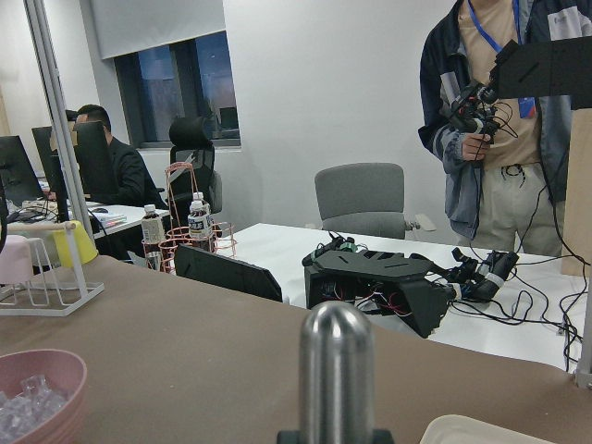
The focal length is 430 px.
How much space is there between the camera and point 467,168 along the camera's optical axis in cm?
142.4

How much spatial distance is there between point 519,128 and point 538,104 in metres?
0.085

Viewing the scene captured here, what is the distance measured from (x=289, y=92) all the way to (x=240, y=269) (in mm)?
2108

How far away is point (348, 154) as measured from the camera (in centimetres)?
269.7

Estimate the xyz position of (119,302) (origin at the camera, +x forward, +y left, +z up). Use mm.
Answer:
(894, 371, -170)

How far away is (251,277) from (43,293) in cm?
47.6

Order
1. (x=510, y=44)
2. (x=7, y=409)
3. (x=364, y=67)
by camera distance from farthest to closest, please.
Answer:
(x=364, y=67) → (x=510, y=44) → (x=7, y=409)

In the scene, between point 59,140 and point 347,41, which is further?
point 347,41

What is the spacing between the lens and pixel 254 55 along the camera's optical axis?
9.398 feet

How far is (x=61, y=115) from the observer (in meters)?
1.074

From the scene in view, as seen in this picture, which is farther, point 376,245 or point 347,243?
point 376,245

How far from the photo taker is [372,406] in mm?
110

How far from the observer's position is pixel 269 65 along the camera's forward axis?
282.2 centimetres

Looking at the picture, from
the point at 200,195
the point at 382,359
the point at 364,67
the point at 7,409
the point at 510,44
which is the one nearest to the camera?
the point at 7,409

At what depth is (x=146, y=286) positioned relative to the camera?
0.963 m

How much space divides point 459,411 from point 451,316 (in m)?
0.433

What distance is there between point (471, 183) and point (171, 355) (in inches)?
44.75

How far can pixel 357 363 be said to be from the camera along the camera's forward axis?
10.9 centimetres

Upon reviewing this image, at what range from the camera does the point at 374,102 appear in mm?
2510

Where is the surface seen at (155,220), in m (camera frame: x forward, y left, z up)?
(1.224, 0.404, 0.000)

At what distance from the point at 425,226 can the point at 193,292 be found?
1.299m

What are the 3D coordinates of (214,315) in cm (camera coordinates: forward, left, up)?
(79.7, 15.5, -17.7)

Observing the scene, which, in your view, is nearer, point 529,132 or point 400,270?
point 400,270
